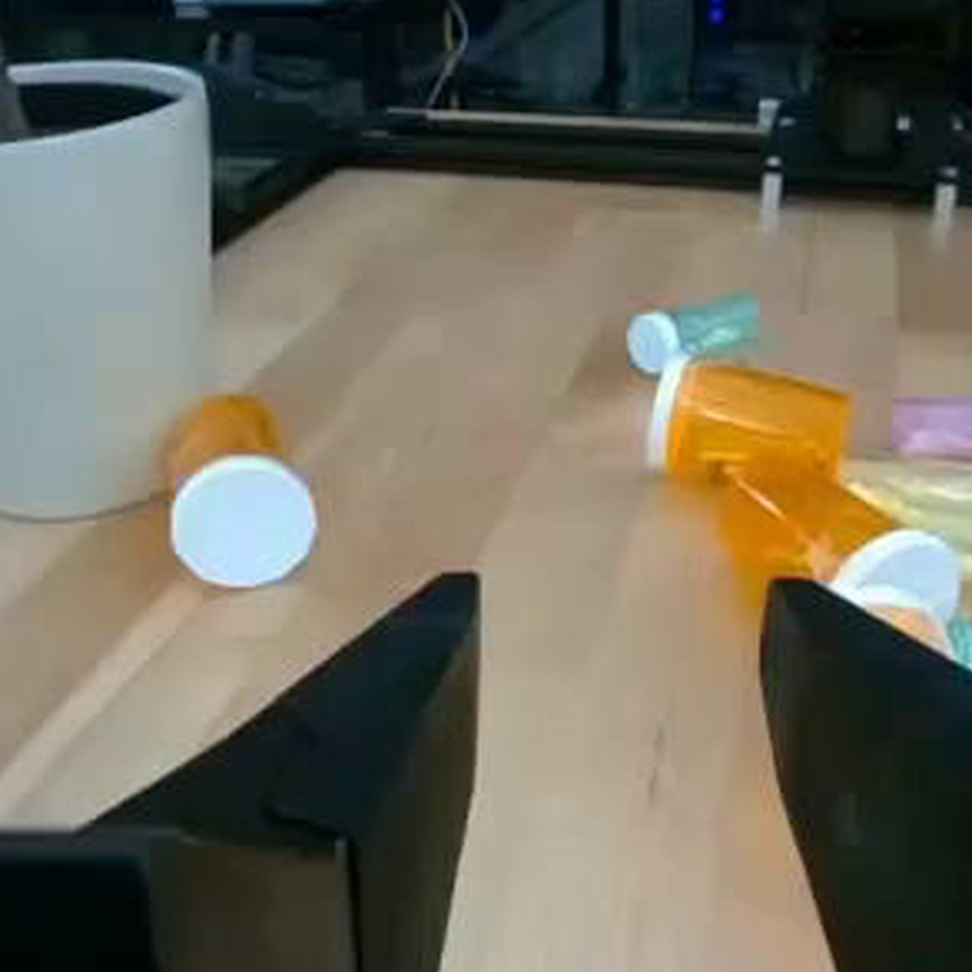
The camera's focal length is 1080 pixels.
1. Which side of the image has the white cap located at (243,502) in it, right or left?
Left
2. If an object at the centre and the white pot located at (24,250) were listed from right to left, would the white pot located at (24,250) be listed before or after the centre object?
After
